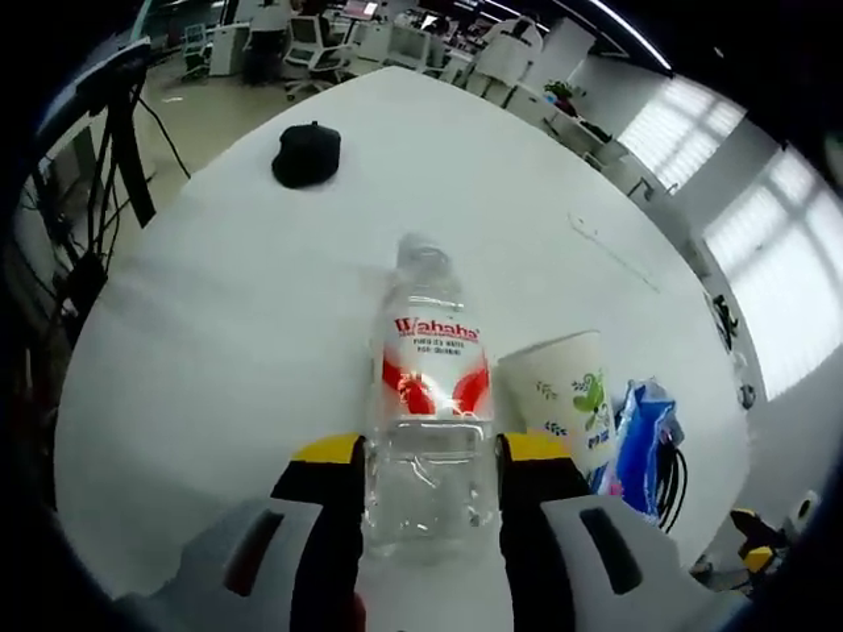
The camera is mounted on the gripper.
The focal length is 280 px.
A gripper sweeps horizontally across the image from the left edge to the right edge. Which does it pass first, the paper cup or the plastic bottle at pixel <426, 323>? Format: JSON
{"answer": "the plastic bottle"}

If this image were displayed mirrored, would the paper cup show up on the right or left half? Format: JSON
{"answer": "left"}

